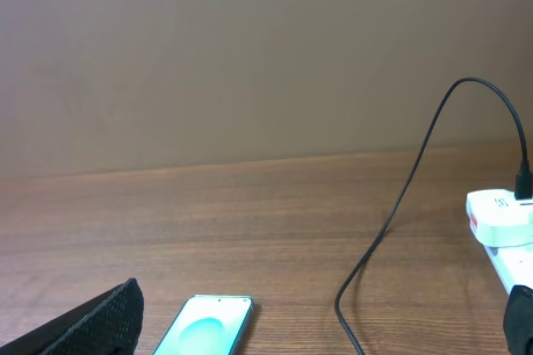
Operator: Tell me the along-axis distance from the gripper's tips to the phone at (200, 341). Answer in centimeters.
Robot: 14.8 centimeters
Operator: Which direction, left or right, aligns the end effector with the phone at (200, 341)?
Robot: left
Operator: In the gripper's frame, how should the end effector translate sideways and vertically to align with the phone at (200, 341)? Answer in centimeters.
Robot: left: 10.3 centimeters and down: 19.1 centimeters
